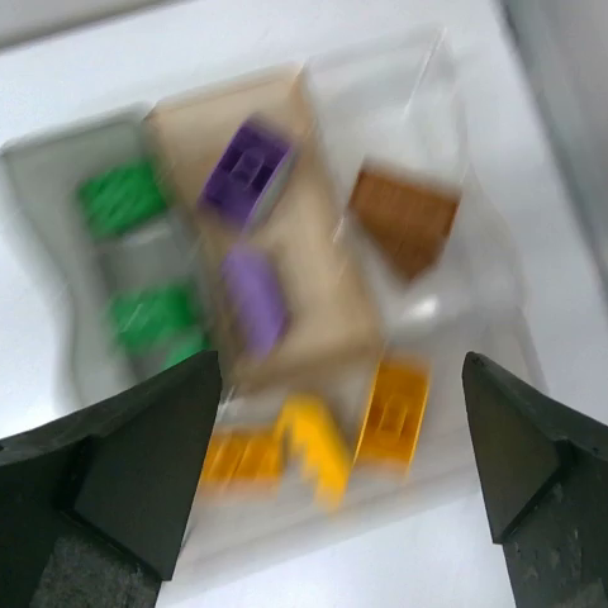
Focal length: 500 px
**Question:** After a horizontal flip of this frame, like a selfie preview, where would the brown lego at x=405, y=214 appear: right or left?
[1] left
[2] right
**Answer:** 1

**Question:** Filling the blank in 'the purple lego at x=248, y=177 is to the ___ of the brown lego at x=405, y=214', which word makes it false, left or right?
[1] right
[2] left
**Answer:** 1

**Question:** Which side of the purple lego at x=248, y=177, right or left from the camera's view, is farther from the yellow-orange studded plastic brick at x=389, y=436 for a hand to reach in?
[1] right
[2] left
**Answer:** 2

